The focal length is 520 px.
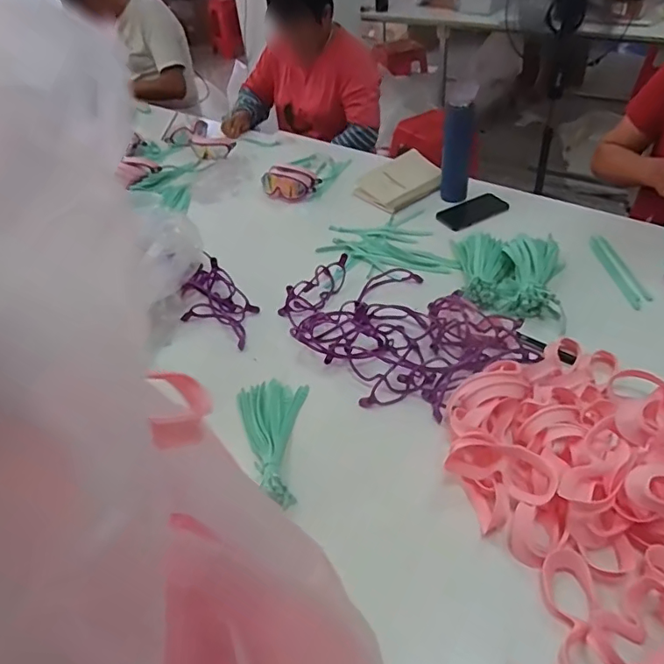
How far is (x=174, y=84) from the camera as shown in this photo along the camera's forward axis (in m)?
2.021

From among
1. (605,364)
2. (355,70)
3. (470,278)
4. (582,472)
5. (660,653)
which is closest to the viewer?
(660,653)

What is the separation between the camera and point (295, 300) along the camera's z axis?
999 millimetres

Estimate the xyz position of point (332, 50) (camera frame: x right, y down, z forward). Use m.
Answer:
(0.001, -0.867, 1.601)

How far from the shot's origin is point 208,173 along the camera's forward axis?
1449 mm

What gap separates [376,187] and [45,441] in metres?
1.102

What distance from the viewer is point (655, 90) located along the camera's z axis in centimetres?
114.6

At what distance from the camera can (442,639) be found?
621mm

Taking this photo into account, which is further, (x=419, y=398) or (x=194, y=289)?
(x=194, y=289)

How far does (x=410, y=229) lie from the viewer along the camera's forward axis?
1183 mm

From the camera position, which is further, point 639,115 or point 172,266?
point 639,115

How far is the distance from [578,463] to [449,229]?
65.2 centimetres

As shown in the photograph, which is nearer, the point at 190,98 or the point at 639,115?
the point at 639,115

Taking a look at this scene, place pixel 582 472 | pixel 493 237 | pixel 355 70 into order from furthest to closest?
pixel 355 70 → pixel 493 237 → pixel 582 472

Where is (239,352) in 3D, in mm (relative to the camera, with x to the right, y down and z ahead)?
(-168, 37, 943)

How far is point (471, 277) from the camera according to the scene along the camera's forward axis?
979mm

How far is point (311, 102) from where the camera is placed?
5.604 ft

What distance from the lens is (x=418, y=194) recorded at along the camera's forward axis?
1.267 m

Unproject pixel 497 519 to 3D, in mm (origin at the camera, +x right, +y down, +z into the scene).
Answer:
(210, 239, 661)

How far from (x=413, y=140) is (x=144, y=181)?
1.204 m

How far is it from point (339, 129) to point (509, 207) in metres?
0.760

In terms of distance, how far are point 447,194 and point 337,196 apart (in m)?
0.274

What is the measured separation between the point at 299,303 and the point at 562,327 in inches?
18.87
